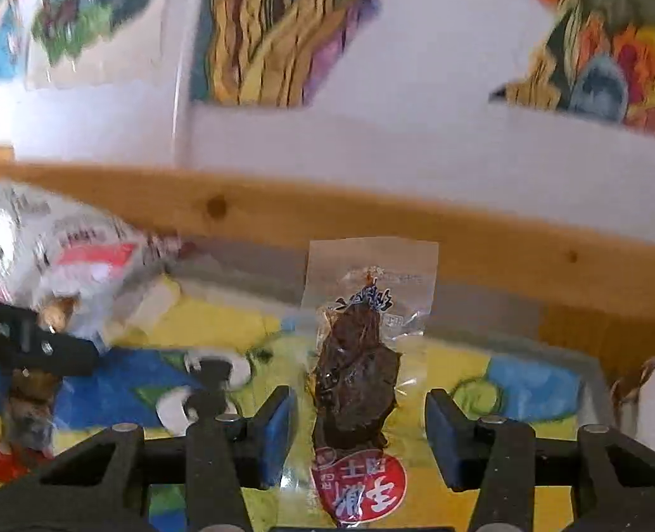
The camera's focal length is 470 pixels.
Operator: please estimate depth for the point at (102, 166)
A rough figure will do.
Robot: 43cm.
Operator: how far is it the point at (270, 470) to the point at (563, 136)
A rough figure will do.
Robot: 36cm.
Operator: Which lies at the greater depth: the point at (270, 470) or the point at (497, 396)?
Robot: The point at (497, 396).
Operator: How far off is the point at (102, 166) from the point at (380, 372)? A rough figure will do.
Robot: 40cm.
Operator: the camera and the point at (563, 136) more than 60cm apart?
Robot: No.
Operator: Find the distance between the point at (380, 372) and the camera. A rough figure will do.
Robot: 14cm.
Operator: More than 80cm between the camera and the point at (345, 220)?
Robot: No.
